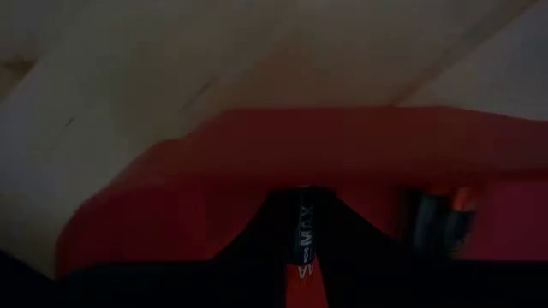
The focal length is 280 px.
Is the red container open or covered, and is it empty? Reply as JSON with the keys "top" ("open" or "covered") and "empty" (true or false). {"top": "open", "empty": false}
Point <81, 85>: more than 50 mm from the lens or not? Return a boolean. true
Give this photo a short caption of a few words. Gripper over a red container in dim light
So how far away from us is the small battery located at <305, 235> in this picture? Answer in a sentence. The depth is 101 mm.
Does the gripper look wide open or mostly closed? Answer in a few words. mostly closed
